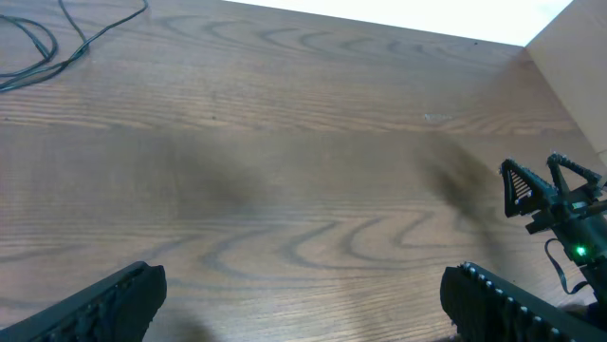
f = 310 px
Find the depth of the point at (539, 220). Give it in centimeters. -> 41.2
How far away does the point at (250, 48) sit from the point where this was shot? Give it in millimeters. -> 635
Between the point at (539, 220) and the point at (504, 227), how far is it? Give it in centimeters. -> 21.5
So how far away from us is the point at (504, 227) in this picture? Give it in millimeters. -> 607
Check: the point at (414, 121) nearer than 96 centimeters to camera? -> Yes
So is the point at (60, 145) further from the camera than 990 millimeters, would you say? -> No
